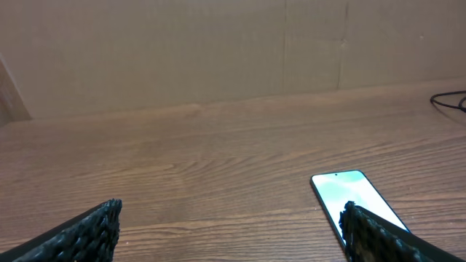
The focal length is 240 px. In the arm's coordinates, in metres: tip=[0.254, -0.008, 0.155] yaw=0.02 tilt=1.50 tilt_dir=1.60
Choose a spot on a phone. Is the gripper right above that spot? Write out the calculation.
Phone: pixel (344, 186)
Where the gripper would land: below the image
Gap right in the image ~ 0.137 m
Gap up in the image ~ 0.172 m
Image right, in the arm's axes = (cos(yaw), sin(yaw)) = (cos(0.02), sin(0.02)) = (1.000, 0.020)
Image up, in the arm's axes = (-sin(yaw), cos(yaw)) = (-0.020, 1.000)
Move = gap right * image right + gap up * image up = 0.137 * (1.000, 0.020) + 0.172 * (-0.020, 1.000) = (0.134, 0.175) m
New position = tip + move = (0.254, -0.008) + (0.134, 0.175) = (0.388, 0.167) m
Distance to move = sqrt(0.134**2 + 0.175**2) = 0.220 m
Lined up (within 0.02 m)? 0.220 >= 0.02, so no
